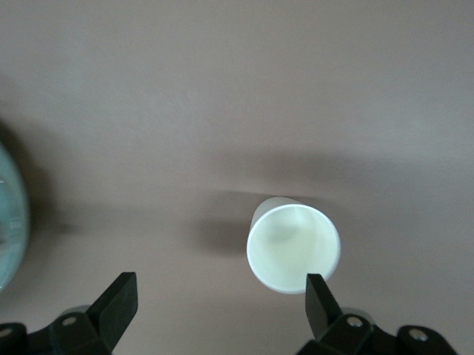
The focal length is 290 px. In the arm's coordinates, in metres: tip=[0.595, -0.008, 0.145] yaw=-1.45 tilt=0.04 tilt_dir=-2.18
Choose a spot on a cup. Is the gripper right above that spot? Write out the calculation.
Cup: pixel (293, 243)
Spot straight below the gripper: (226, 221)
Gap right in the image ≈ 0.072 m
Gap up in the image ≈ -0.024 m
Image right, in the arm's axes = (cos(yaw), sin(yaw)) = (cos(-1.45), sin(-1.45)) = (0.121, -0.993)
Image up, in the arm's axes = (-sin(yaw), cos(yaw)) = (0.993, 0.121)
Move = gap right * image right + gap up * image up = 0.072 * (0.121, -0.993) + (-0.024) * (0.993, 0.121) = (-0.015, -0.074) m
Goal = tip + move = (0.595, -0.008) + (-0.015, -0.074) = (0.580, -0.082) m
Length of the move = sqrt((-0.015)^2 + (-0.074)^2) = 0.076 m
Lined up (within 0.02 m)? 0.076 >= 0.02, so no
